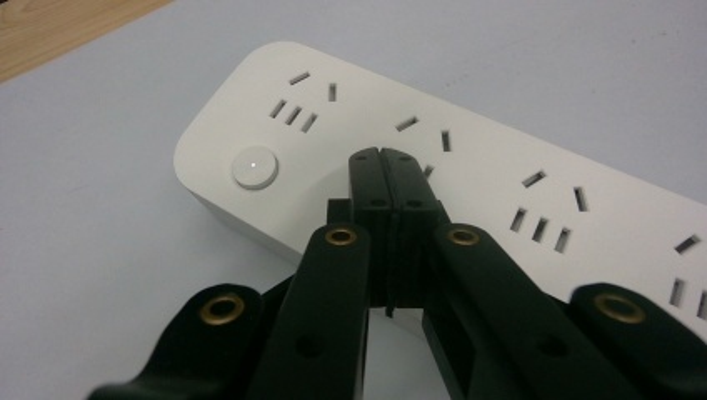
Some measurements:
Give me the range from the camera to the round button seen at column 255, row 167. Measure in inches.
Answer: Roughly 4.7 in
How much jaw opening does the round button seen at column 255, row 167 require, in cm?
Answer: Roughly 1.5 cm
